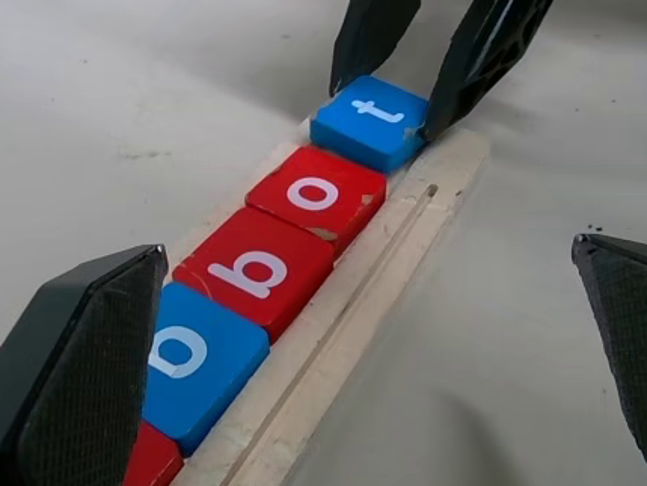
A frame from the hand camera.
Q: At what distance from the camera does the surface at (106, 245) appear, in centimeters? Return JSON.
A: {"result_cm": 17.4}
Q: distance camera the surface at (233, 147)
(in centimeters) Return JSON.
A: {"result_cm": 20.6}
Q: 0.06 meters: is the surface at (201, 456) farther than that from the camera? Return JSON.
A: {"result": true}
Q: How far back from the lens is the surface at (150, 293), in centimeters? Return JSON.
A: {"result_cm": 9.7}
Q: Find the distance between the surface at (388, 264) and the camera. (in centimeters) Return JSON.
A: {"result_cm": 16.0}
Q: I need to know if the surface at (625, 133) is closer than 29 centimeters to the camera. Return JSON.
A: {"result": true}
